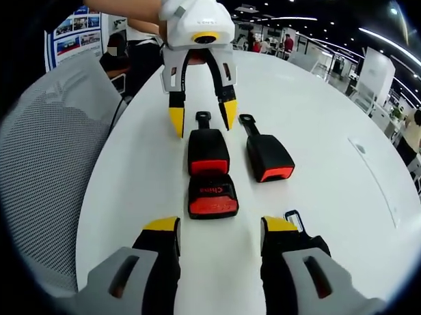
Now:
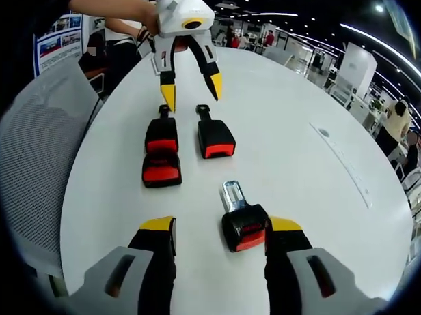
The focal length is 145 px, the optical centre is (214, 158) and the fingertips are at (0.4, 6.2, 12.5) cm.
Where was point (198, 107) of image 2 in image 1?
[241, 117]
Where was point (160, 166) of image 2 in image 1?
[214, 196]
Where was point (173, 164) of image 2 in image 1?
[229, 193]
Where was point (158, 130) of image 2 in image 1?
[203, 146]
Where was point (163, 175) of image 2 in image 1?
[217, 207]
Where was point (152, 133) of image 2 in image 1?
[194, 150]
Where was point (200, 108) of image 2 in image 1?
[244, 119]
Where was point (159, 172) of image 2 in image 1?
[213, 204]
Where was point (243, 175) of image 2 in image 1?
[300, 201]
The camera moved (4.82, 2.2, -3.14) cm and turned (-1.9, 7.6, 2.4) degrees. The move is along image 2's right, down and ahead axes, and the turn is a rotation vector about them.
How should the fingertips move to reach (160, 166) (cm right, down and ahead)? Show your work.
Same point in image 1: (214, 196)
Lens distortion: small
Without the rotation = (214, 196) rotated by (1.9, -7.6, -2.4) degrees = (196, 192)
Disparity in x = 196 - 160 = 36 px
Pixels from centre = 196 - 214 = -18 px
Depth = (focal length · move right - pixels from centre · move ahead) / disparity = (145 · 4.82 - (-18) · (-3.14)) / 36 = (698.9 - 56.52) / 36 = 642.38 / 36 = 17.8 cm
Right of the camera ≈ -6.9 cm
Down from the camera ≈ 1.0 cm
Offset = (right, down, depth) - fingertips = (-6.9, 1.0, 17.8) - (0.4, 6.2, 12.5) = (-7.3, -5.2, 5.3) cm
Between the fingers? no
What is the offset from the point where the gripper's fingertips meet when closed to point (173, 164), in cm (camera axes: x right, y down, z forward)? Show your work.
Same point in image 1: (229, 193)
Lens distortion: small
Without the rotation = (229, 193) rotated by (1.9, -7.6, -2.4) degrees = (211, 188)
Disparity in x = 211 - 173 = 38 px
Pixels from centre = 211 - 214 = -3 px
Depth = (focal length · move right - pixels from centre · move ahead) / disparity = (145 · 4.82 - (-3) · (-3.14)) / 38 = (698.9 - 9.42) / 38 = 689.48 / 38 = 18.1 cm
Right of the camera = (x - centre x) · depth / focal length = (173 - 214) · 18.1 / 145 = -5.1 cm
Down from the camera = (y - centre y) · depth / focal length = (164 - 158) · 18.1 / 145 = 0.7 cm
Offset = (right, down, depth) - fingertips = (-5.1, 0.7, 18.1) - (0.4, 6.2, 12.5) = (-5.5, -5.5, 5.6) cm
Between the fingers? no
